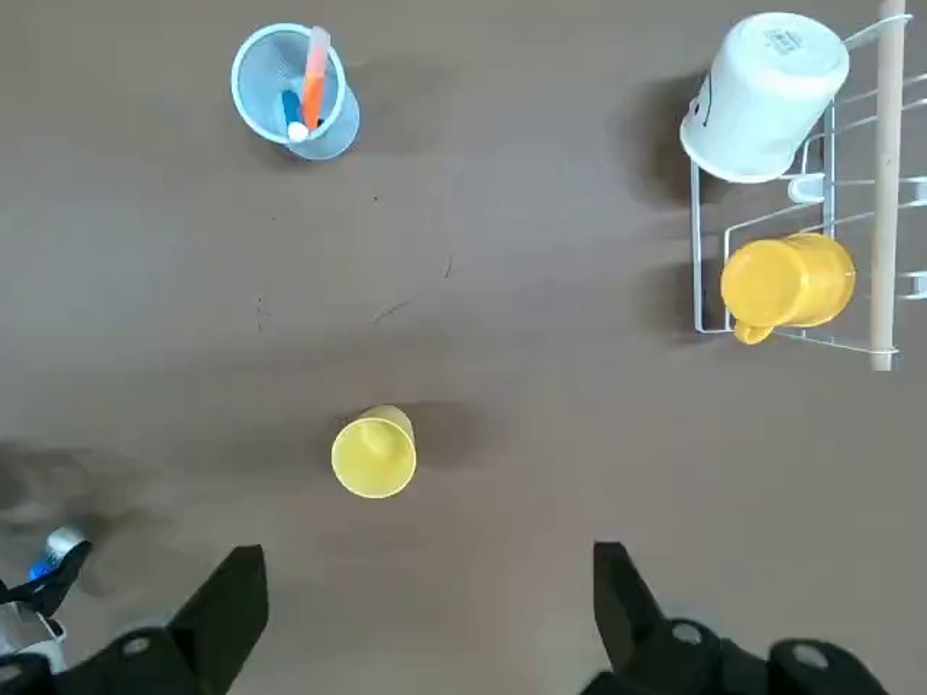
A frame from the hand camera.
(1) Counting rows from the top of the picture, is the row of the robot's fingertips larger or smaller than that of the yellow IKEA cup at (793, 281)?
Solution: larger
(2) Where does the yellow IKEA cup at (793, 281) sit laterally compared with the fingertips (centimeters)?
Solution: 24.2 cm right
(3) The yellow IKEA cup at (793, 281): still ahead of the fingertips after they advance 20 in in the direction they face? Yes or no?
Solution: no
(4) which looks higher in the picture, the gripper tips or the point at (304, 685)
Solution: the gripper tips
